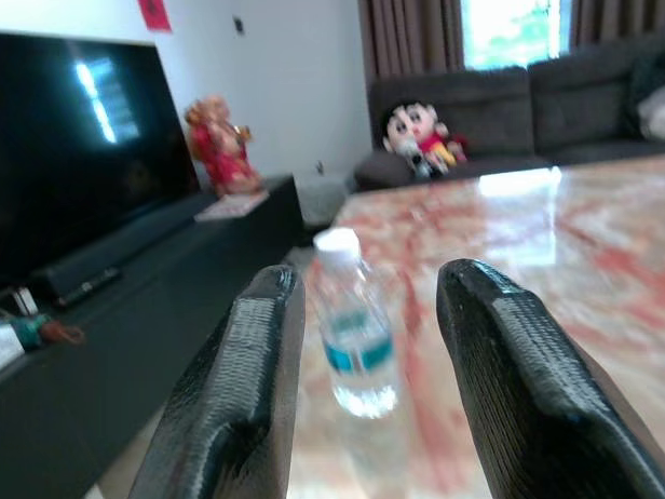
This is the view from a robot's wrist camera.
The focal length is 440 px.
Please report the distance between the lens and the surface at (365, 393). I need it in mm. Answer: Around 326 mm.
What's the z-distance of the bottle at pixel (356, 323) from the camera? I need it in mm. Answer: Roughly 309 mm.
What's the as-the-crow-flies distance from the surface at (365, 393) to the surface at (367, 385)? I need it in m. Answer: Looks like 0.009 m.
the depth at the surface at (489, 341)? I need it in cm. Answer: 6.9 cm from the camera.
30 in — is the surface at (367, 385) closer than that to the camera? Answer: yes
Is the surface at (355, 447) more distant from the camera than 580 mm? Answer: no
